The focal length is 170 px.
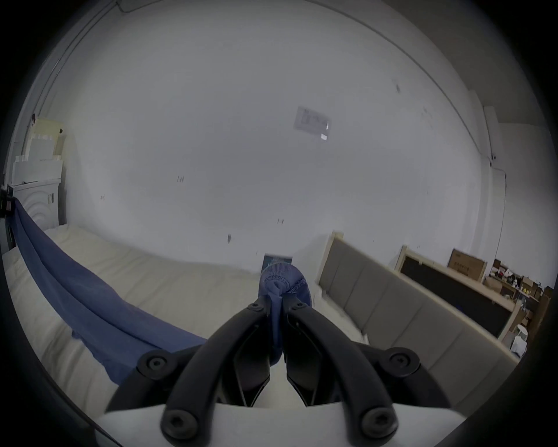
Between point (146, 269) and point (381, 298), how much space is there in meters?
1.027

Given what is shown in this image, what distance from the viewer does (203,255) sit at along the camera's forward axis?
0.896 meters

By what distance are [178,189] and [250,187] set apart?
41.1 centimetres

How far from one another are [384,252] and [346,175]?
72.3 cm

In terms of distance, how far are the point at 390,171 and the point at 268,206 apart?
95.2 centimetres

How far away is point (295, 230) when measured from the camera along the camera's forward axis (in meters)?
0.974

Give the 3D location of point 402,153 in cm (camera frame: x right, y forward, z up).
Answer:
(100.2, 101.7, 57.2)

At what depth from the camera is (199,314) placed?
49.4 centimetres

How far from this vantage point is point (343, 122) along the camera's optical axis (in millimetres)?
887

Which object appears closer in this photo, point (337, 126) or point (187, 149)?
point (187, 149)

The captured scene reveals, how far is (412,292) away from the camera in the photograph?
0.365m

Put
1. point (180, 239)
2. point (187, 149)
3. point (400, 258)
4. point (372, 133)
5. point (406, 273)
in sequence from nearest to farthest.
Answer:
point (187, 149), point (180, 239), point (372, 133), point (406, 273), point (400, 258)

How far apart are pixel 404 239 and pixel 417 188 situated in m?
0.478

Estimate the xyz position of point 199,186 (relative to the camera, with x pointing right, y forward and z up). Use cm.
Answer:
(-43.5, 81.6, 20.4)

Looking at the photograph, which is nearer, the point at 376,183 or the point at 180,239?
the point at 180,239

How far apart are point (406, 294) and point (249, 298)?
0.611 metres

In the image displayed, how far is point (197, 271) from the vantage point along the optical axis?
783 millimetres

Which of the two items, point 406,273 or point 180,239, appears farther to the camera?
point 406,273

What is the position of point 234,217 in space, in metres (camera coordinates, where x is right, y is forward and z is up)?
(-0.247, 0.891, 0.035)

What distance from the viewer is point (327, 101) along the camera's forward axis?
837mm

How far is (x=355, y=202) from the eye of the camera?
101.6 centimetres

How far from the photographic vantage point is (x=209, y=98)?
712 millimetres

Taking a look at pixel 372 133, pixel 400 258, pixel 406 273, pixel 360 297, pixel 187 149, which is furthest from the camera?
pixel 400 258
